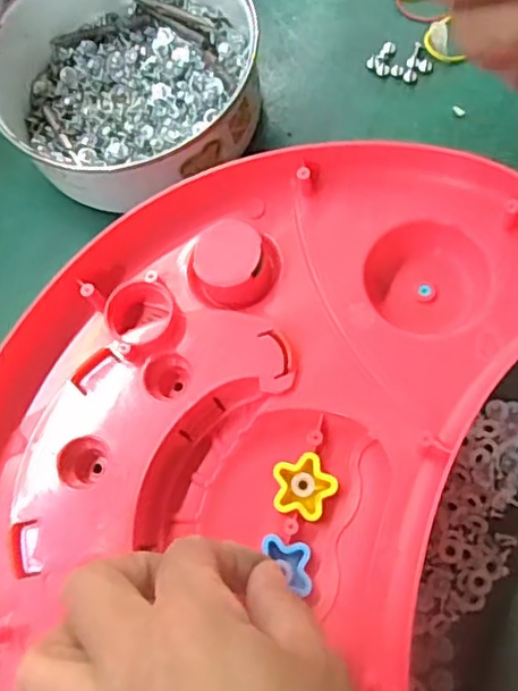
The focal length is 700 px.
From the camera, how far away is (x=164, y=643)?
206mm

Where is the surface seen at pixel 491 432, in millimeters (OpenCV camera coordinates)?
(103, 39, 309)

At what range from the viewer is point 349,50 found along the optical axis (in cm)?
39.0

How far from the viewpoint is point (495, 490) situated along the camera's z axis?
30.1 centimetres

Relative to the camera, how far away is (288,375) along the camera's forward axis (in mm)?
300

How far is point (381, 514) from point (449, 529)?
3.7 cm

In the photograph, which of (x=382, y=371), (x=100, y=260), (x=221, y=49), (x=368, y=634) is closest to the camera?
(x=368, y=634)

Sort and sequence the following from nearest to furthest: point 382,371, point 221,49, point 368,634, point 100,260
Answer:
point 368,634
point 382,371
point 100,260
point 221,49

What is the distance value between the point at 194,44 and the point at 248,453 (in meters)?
0.227

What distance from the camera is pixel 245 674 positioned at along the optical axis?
19.7 centimetres

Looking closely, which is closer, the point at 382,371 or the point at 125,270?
the point at 382,371

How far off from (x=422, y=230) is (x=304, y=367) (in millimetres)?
87

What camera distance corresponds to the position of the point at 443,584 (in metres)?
0.294

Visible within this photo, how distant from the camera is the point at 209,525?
296 millimetres

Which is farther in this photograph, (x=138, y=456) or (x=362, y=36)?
(x=362, y=36)

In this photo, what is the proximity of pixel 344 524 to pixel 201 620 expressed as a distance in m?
0.097

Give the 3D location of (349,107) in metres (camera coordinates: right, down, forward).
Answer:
(0.051, -0.133, 0.381)

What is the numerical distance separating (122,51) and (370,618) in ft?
1.067

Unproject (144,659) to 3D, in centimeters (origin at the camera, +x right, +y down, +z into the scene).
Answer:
(-3.3, 9.1, 20.9)

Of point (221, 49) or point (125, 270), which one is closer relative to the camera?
point (125, 270)

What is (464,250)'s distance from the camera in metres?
0.317

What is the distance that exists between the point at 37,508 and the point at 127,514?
0.039 m

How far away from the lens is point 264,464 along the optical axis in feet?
0.988
